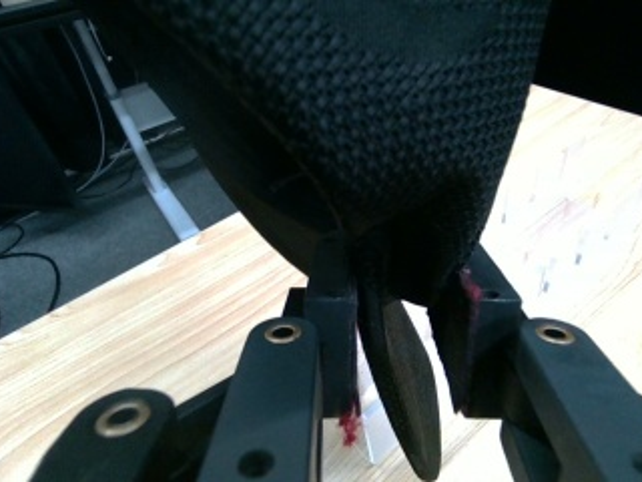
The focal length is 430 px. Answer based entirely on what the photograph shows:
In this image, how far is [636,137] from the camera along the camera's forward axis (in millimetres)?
439

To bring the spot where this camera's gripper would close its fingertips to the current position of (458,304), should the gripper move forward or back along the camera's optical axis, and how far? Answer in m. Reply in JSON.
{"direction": "back", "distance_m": 0.030}

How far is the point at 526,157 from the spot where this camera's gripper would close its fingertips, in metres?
0.40

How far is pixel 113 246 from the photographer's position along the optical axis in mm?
1439

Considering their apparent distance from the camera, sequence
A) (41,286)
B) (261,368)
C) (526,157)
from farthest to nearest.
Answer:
(41,286)
(526,157)
(261,368)

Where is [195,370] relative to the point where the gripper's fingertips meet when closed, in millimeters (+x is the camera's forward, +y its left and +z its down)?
(207, 107, 87)

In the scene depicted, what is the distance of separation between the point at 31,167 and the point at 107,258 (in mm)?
341

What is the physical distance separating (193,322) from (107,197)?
148.1 cm

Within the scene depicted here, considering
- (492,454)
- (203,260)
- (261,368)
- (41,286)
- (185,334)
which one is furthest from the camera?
(41,286)

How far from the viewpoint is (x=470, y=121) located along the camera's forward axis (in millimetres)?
60

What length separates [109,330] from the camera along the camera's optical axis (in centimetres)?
35.8

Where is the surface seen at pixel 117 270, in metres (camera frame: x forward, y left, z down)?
(1.353, 0.613, 0.088)

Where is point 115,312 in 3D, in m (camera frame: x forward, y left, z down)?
(0.372, 0.170, 0.059)

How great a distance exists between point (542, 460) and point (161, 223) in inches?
60.29

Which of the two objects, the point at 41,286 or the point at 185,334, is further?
the point at 41,286

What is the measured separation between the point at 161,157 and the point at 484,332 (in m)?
1.91

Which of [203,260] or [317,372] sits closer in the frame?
[317,372]

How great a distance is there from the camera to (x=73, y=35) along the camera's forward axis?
1381 millimetres

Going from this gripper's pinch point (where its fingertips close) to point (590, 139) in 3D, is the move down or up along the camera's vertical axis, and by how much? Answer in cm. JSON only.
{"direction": "up", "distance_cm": 11.7}

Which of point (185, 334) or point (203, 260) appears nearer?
point (185, 334)

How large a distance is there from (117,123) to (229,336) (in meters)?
1.52

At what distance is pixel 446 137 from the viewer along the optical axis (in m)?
0.06

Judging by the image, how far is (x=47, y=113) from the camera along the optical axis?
1521mm

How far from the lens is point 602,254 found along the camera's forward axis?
0.33 metres

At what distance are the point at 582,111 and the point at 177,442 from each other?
1.876 ft

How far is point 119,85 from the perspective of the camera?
4.870 feet

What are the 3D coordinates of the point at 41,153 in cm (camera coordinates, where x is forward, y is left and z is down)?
(131.6, 81.1, -25.4)
